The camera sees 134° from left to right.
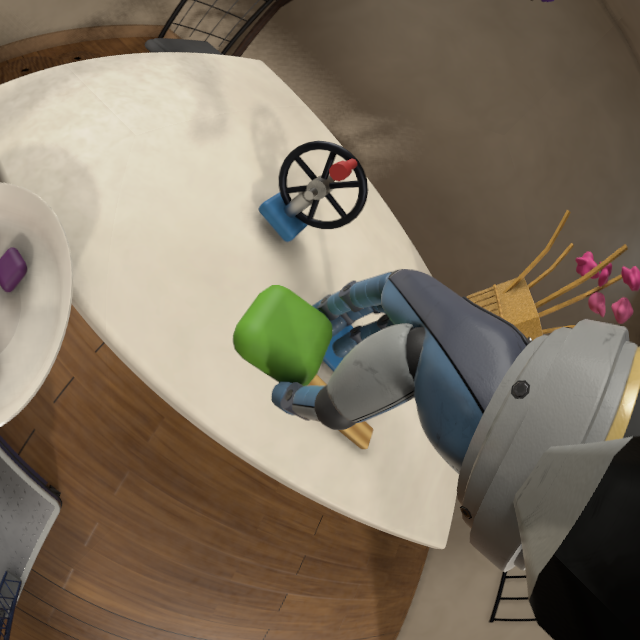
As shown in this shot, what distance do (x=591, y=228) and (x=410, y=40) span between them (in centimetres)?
191.4

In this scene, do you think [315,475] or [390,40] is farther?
[390,40]

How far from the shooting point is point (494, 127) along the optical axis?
124.2 cm

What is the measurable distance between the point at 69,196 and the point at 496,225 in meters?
2.307

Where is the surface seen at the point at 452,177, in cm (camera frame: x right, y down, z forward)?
(95.3, -102.5, 161.8)

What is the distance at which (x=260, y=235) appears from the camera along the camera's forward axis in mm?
480

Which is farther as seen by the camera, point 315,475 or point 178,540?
point 178,540

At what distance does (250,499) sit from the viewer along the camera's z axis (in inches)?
40.02

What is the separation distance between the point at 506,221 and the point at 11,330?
241.4 centimetres

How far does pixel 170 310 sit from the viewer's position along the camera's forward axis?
323mm

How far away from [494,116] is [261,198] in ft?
5.980

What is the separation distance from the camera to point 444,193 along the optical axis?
1.723 meters

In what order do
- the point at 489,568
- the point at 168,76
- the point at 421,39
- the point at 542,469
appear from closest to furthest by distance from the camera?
the point at 542,469, the point at 168,76, the point at 421,39, the point at 489,568

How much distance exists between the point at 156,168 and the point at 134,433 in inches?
35.53

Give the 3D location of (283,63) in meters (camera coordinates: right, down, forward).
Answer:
(-0.274, -1.929, 1.395)

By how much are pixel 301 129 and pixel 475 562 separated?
3.240 m

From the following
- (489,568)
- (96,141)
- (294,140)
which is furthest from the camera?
(489,568)

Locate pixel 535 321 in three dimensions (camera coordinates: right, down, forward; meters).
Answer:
(0.719, 0.005, 0.712)

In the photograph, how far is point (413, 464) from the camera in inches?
24.66

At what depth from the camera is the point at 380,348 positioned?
8.1 cm

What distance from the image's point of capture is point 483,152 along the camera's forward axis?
1397mm

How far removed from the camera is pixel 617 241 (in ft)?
3.929
